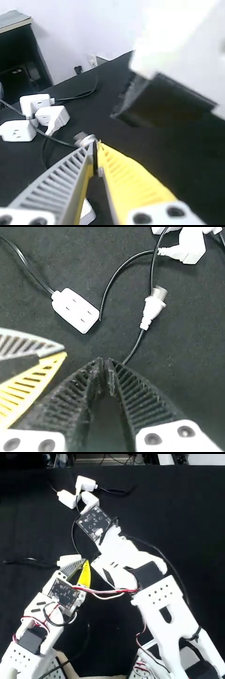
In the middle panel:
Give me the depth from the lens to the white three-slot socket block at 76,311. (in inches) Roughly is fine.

About 10 inches

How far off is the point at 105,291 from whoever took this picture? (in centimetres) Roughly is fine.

About 27 centimetres

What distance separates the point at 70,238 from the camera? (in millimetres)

About 278 millimetres

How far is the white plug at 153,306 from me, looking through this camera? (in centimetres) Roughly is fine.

About 26 centimetres

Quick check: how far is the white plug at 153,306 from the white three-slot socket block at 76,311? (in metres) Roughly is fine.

About 0.09 metres

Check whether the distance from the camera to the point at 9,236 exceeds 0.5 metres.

No

